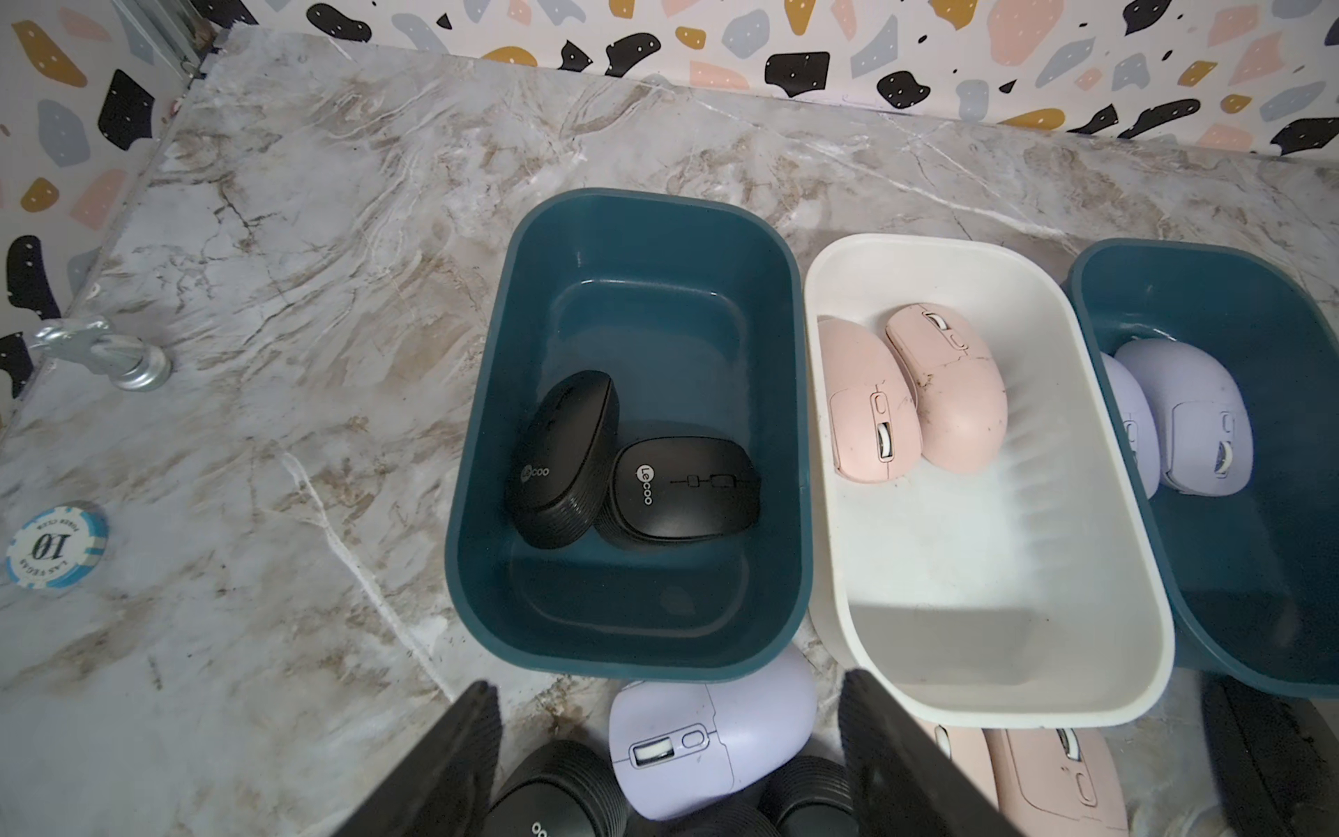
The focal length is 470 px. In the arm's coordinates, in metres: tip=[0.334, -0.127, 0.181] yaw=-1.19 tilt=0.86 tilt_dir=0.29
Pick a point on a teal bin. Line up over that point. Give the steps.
Teal bin: pixel (616, 217)
Spot straight below the gripper: (636, 672)
Gap right in the image ≈ -0.015 m
Gap up in the image ≈ 0.232 m
Image right, in the arm's axes = (cos(yaw), sin(yaw)) = (cos(-1.19), sin(-1.19)) = (0.372, -0.928)
Image up, in the arm's axes = (-sin(yaw), cos(yaw)) = (0.928, 0.372)
Move = gap right × image right + gap up × image up = -0.015 × (0.372, -0.928) + 0.232 × (0.928, 0.372) = (0.210, 0.100) m
Goal = tip + move = (0.334, -0.127) + (0.210, 0.100) = (0.544, -0.027) m
Length of the move = √(0.210² + 0.100²) = 0.233 m
Lined up to begin with (within 0.02 m)? 0.233 ≥ 0.02, so no
